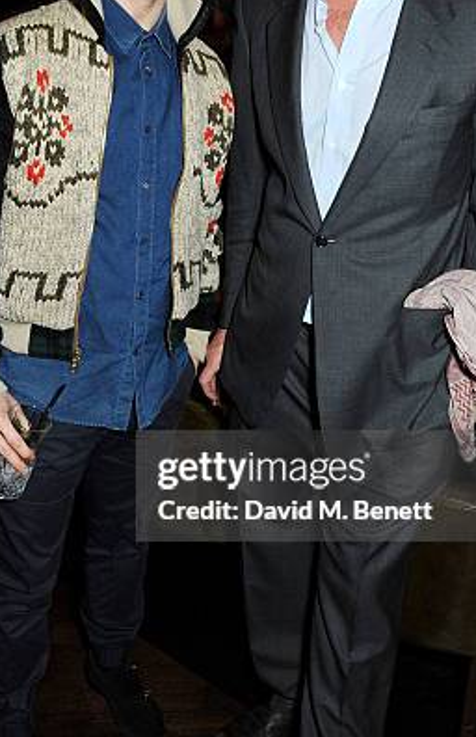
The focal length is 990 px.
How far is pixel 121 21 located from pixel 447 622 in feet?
4.96

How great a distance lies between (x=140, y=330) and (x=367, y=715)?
0.91 meters

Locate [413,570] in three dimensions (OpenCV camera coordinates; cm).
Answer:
(40, 46, 230)

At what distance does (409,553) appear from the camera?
214cm

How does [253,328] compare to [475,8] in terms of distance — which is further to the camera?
[253,328]

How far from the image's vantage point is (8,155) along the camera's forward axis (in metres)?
1.73

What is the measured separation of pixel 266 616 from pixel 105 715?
1.77ft

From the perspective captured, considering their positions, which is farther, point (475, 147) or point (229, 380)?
point (229, 380)

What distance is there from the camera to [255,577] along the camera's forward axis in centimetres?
231

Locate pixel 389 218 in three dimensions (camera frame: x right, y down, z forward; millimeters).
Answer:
(279, -275, 1803)

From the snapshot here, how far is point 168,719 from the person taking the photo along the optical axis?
2545 mm

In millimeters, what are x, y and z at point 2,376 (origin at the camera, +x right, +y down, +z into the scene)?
(-458, 16, 1928)

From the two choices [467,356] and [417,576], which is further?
[417,576]

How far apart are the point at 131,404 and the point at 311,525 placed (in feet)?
1.73

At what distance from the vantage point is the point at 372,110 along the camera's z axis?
1.73 m

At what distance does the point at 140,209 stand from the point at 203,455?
1.13 meters

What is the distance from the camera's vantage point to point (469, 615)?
2313 millimetres

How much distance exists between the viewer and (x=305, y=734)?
2.10 metres

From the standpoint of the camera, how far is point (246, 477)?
7.58 ft

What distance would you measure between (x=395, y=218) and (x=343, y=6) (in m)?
0.42

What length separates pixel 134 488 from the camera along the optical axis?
2.21 meters
